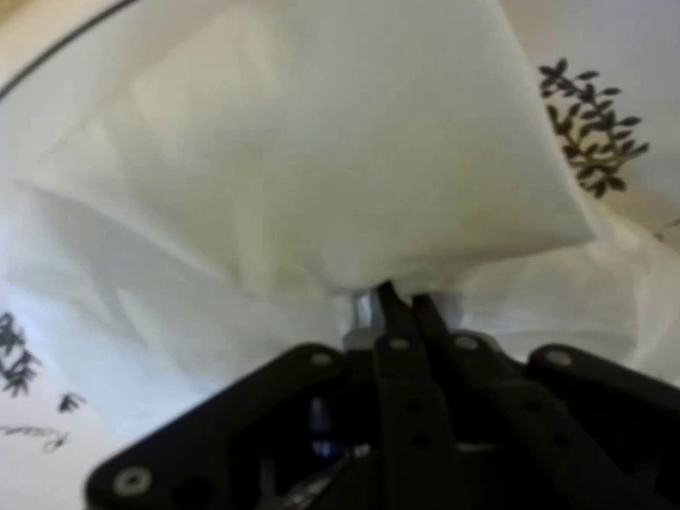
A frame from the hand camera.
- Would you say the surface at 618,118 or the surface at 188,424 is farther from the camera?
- The surface at 618,118
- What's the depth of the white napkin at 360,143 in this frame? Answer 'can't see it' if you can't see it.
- Around 14.3 centimetres
